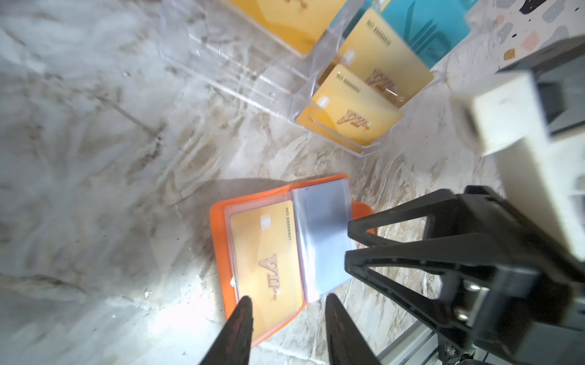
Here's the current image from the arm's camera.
The gripper must shift which way to line up with the gold credit card at (352, 109), left or right? Format: JSON
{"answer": "right"}
In the approach direction, what's the distance between the fingertips and the gold credit card at (352, 109)? Report lengths in cm. Round it. Format: JSON
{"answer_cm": 13}
